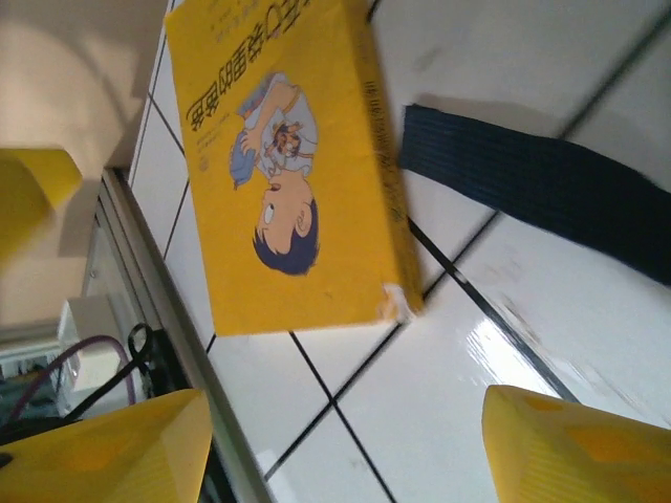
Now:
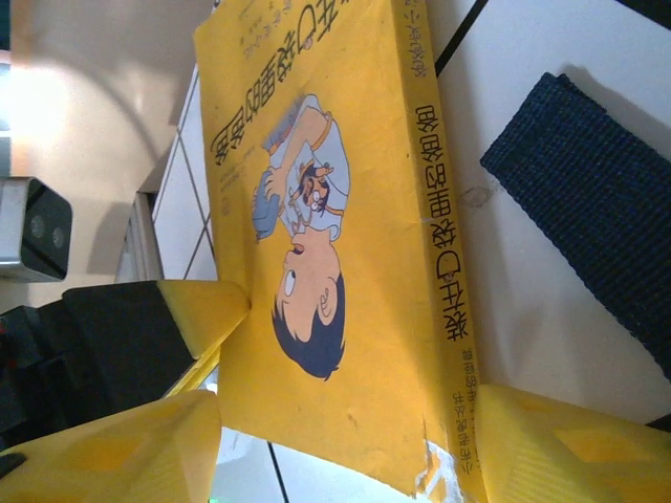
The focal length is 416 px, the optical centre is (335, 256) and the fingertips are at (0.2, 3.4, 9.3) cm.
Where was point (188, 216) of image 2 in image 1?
[168, 177]
